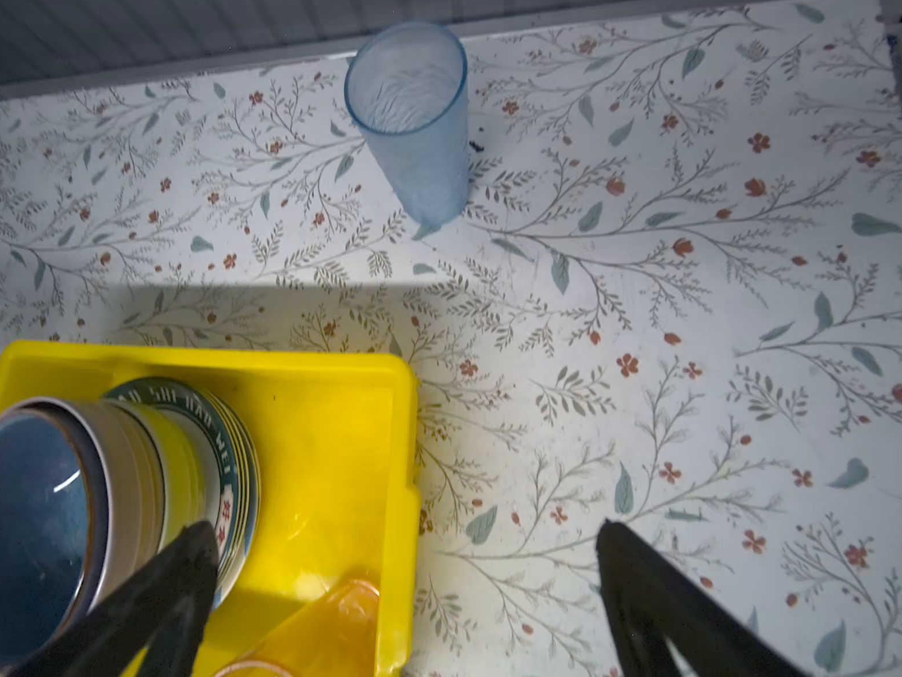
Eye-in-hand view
how far from the blue bowl at (15, 525) are the gripper tips right now
339 mm.

